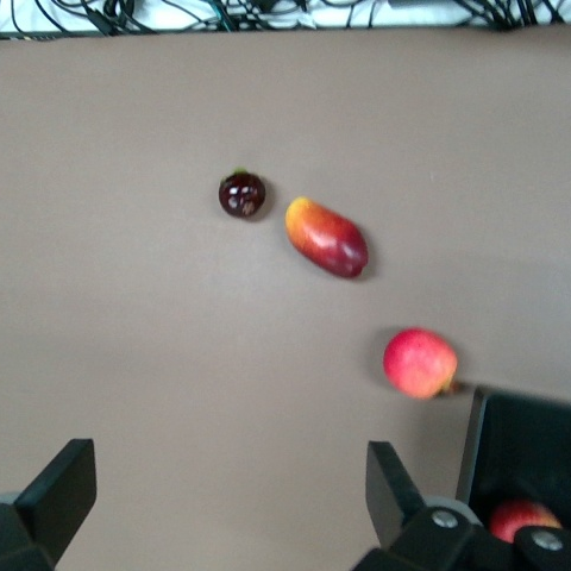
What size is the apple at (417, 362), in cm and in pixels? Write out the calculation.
Physical span ≈ 7.7 cm
Edge pixels: (383, 358), (456, 368)
Apparent span = √((456 − 383)² + (368 − 358)²) = 74 px
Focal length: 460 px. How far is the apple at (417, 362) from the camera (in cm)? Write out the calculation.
Depth = focal length × physical span ÷ apparent span = 460 × 7.7 ÷ 74 = 47.9 cm
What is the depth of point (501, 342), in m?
0.53
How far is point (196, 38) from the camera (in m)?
0.65
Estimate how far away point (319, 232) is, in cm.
54.0
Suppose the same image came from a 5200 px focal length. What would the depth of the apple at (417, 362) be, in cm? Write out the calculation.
Depth = focal length × physical span ÷ apparent span = 5200 × 7.7 ÷ 74 = 541.1 cm
